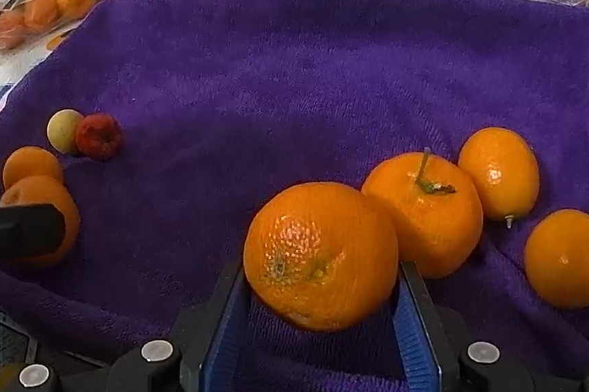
1. Which is further off, the purple towel at (238, 94) or the large orange at (321, 254)?
The purple towel.
2. Depth reading at the oval orange fruit at (568, 251)? Roughly is fine. Spell it out.
Twelve centimetres.
3. How wide do my fingers need to spread to hold the large orange at (321, 254)? Roughly is fine. Spell it out.
Four centimetres.
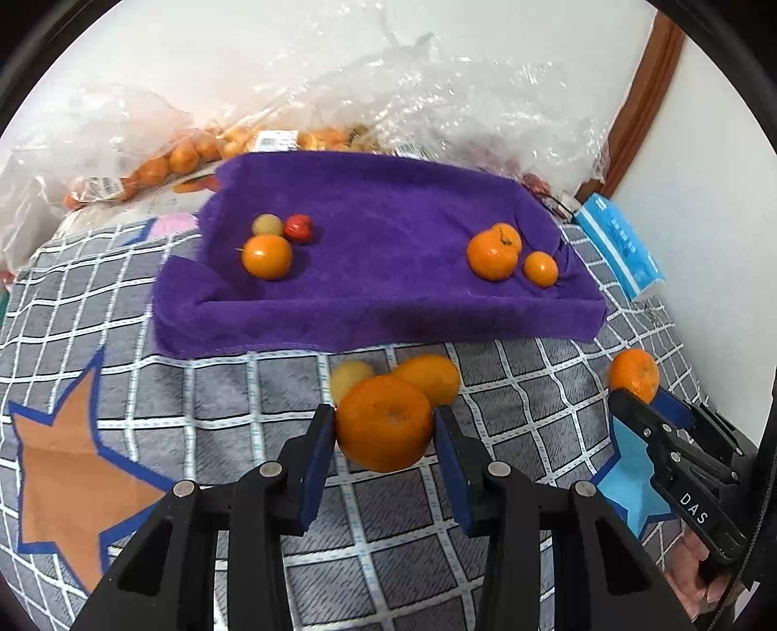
4. Which is further off, the yellow fruit at (349, 373) or the purple towel at (384, 274)?
The purple towel.
5. Depth reading at the red fruit at (297, 228)? Roughly is fine. Spell it out.
Twenty-one centimetres.
6. How wide do my fingers need to spread to hold the small orange fruit at (384, 425)? Roughly is fine. Spell it out.
Four centimetres.
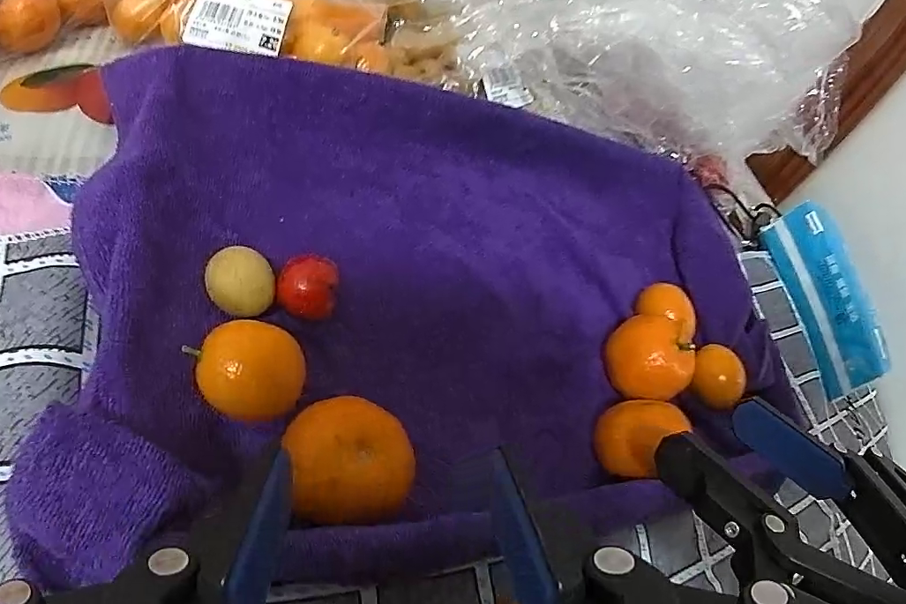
7. Which is further off, the purple towel at (489, 239) or the red fruit at (308, 283)?
The purple towel.
8. How wide do my fingers need to spread to hold the red fruit at (308, 283)? Roughly is fine. Spell it out.
Two centimetres.
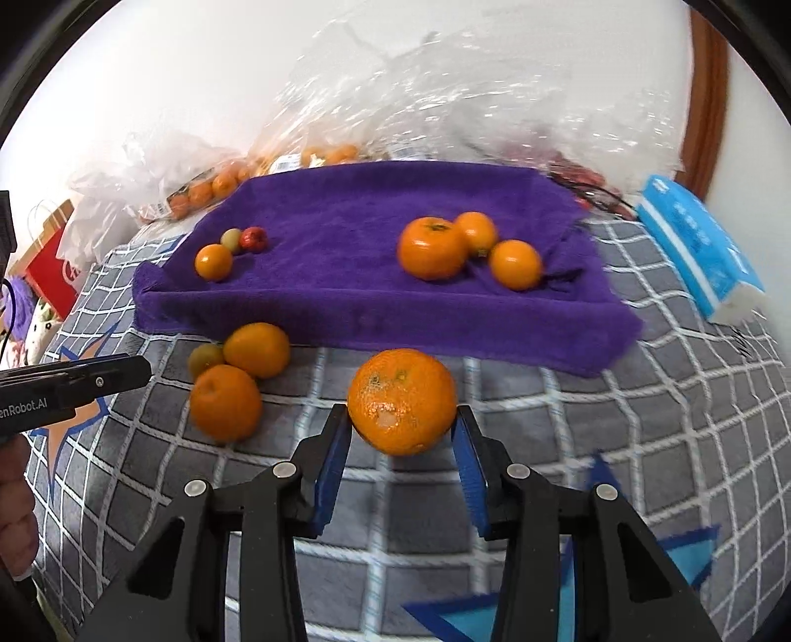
9. Which is further off, the large orange at (402, 393) or the purple towel at (366, 297)?
The purple towel.
10. How wide do my fingers need to spread to hold the big orange at (432, 248)? Roughly is fine. Spell it out.
Four centimetres.
